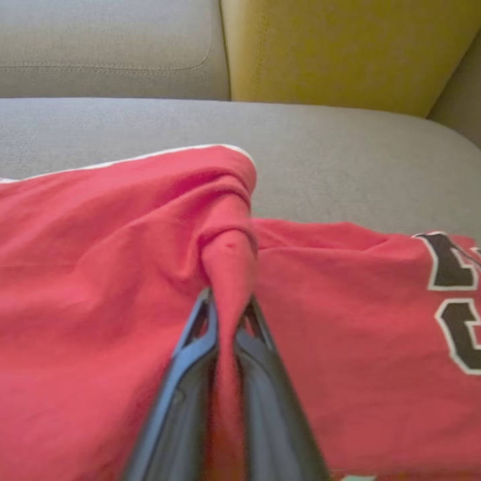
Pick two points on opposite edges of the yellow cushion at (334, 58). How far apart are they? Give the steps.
Physical size ≈ 32.8 cm
Opposite edges: (228, 58), (461, 58)
Size in the image = 461 - 228 = 233 px
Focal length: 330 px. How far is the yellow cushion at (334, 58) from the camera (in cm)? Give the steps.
Depth = focal length × physical size / size in the image = 330 × 32.8 / 233 = 46.5 cm
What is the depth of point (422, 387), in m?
0.171
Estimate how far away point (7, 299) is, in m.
0.129
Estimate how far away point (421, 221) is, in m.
0.282
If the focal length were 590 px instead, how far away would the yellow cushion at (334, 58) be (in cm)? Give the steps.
Depth = focal length × physical size / size in the image = 590 × 32.8 / 233 = 83.1 cm
